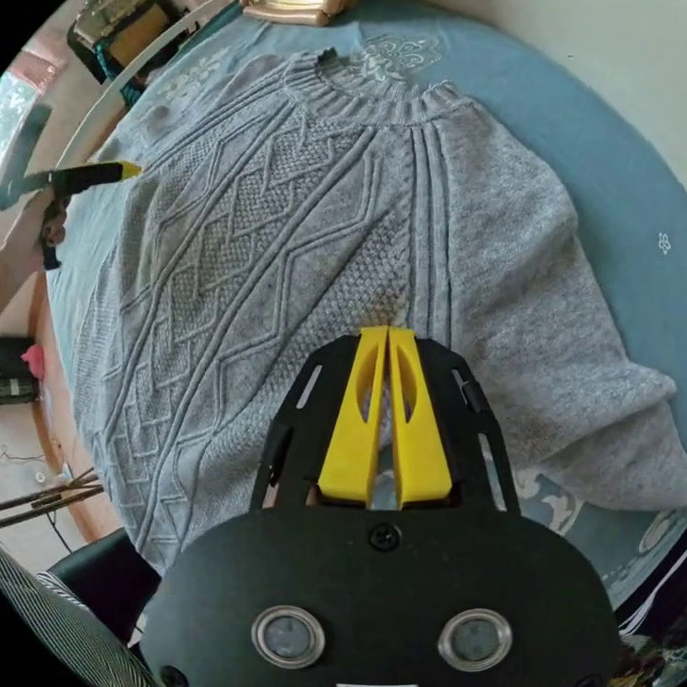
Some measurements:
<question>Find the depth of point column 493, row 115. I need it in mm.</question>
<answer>197 mm.</answer>
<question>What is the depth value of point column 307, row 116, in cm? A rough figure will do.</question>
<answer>25 cm.</answer>
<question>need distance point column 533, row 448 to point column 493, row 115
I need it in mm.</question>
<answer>372 mm.</answer>
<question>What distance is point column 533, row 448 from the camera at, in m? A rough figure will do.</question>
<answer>0.20 m.</answer>
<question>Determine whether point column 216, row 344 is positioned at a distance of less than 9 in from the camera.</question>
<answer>No.</answer>
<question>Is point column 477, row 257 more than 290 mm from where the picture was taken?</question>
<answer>No.</answer>
